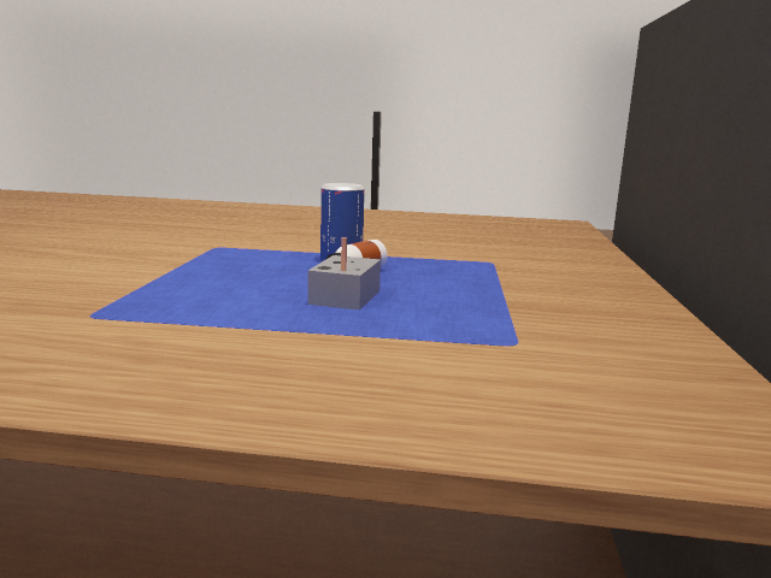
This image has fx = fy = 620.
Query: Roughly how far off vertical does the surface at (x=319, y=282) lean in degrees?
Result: 0 degrees.
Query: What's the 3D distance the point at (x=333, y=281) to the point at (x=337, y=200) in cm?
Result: 21.5 centimetres.
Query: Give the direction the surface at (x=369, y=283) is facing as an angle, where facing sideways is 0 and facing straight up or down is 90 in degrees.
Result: 0 degrees.
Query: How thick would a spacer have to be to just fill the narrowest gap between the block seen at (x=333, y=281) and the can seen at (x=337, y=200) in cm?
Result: 10.7 centimetres.
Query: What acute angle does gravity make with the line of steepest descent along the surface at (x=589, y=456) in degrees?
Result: 90 degrees.
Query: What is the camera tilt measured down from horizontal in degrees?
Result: 15 degrees.
